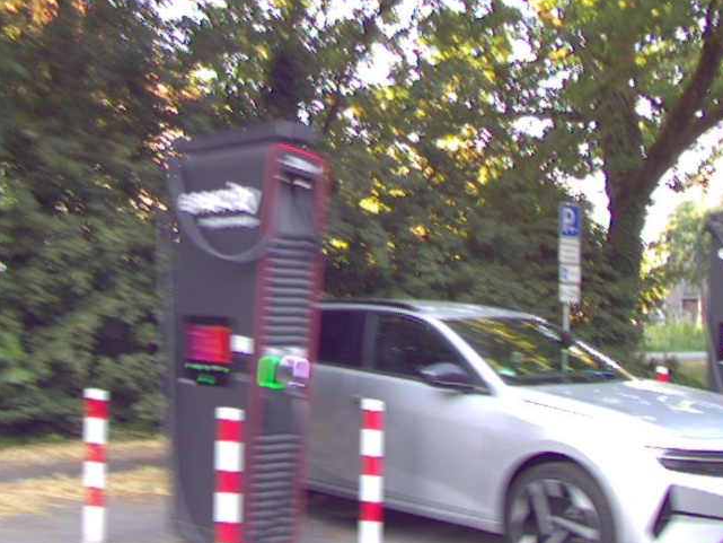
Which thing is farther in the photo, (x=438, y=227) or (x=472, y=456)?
(x=438, y=227)

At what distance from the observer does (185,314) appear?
6302 millimetres

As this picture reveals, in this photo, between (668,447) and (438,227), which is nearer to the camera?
(668,447)

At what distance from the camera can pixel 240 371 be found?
5.92m

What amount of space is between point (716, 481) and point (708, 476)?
0.13 feet

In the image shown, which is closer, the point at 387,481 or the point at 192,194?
the point at 192,194

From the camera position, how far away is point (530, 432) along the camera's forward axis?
20.7 ft

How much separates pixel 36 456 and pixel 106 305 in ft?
5.40

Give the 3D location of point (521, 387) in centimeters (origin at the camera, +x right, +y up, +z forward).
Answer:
(88, -63, 646)

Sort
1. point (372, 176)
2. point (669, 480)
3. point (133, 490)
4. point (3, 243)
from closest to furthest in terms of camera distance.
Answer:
1. point (669, 480)
2. point (133, 490)
3. point (3, 243)
4. point (372, 176)

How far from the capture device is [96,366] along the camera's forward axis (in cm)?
998

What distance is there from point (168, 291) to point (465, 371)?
70.5 inches

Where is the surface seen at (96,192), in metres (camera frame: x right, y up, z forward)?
(-2.47, 0.71, 10.20)

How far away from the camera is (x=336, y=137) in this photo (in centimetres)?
1592

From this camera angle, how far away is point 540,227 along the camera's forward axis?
53.6ft

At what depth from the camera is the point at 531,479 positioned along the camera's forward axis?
6253 millimetres

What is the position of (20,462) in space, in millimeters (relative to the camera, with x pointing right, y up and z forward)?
(-2614, -1407, 8291)

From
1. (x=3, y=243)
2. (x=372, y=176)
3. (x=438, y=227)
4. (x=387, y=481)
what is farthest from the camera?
(x=438, y=227)

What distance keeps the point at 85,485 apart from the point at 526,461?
3418 millimetres

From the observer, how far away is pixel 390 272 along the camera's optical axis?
1371cm

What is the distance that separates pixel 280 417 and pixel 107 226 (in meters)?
4.34

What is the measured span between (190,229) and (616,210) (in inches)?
494

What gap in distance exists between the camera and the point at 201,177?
6.30 metres
